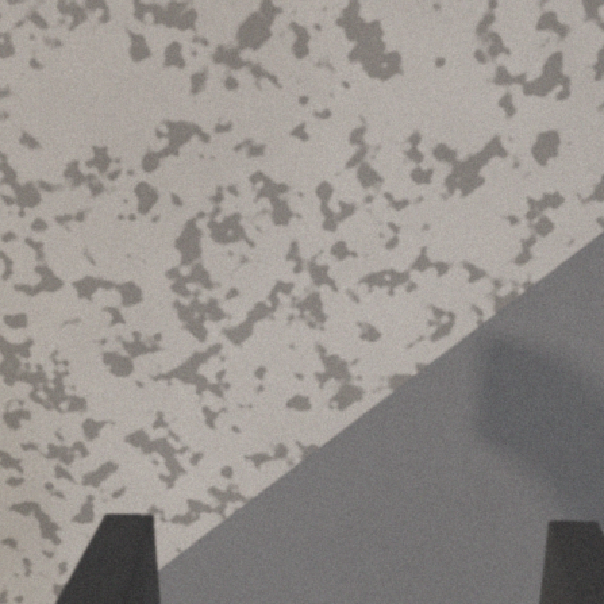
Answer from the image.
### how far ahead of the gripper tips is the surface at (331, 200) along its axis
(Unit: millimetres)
Approximately 97 millimetres

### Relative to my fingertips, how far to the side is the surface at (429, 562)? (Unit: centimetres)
Right 1.7 centimetres

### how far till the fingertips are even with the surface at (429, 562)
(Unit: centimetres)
Approximately 9.8 centimetres

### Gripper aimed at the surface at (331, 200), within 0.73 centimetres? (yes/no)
No

